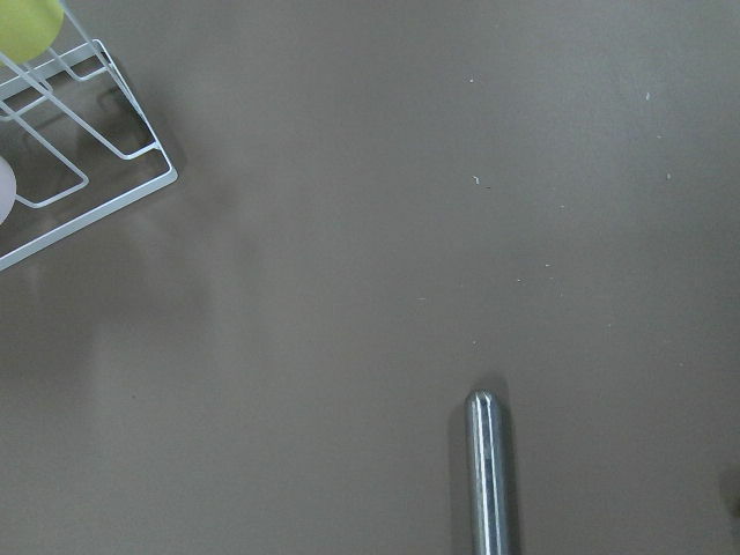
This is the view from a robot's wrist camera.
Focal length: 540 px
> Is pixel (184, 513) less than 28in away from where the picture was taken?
yes
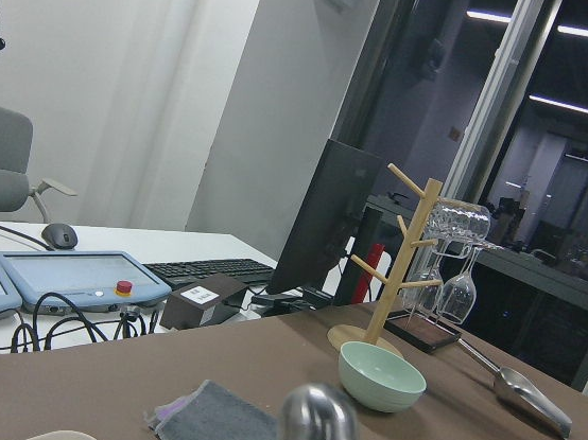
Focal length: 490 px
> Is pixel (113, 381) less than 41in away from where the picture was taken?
yes
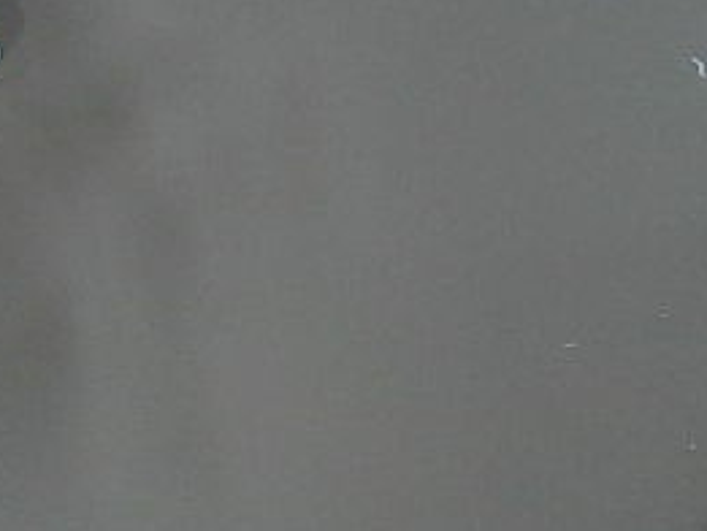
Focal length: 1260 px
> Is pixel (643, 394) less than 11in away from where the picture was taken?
no
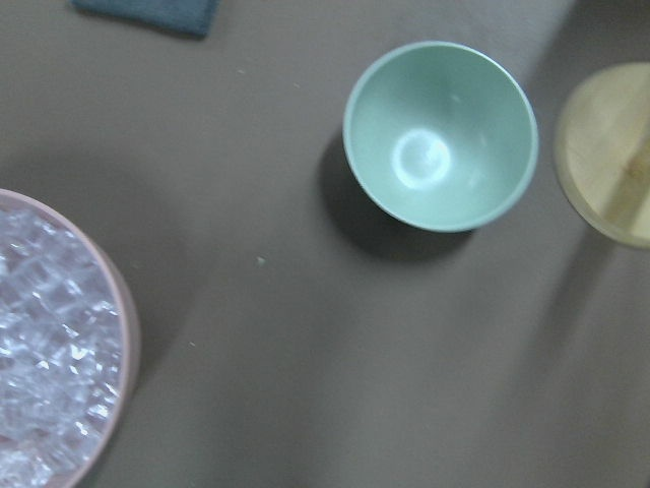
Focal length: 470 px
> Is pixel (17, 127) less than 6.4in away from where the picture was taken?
no
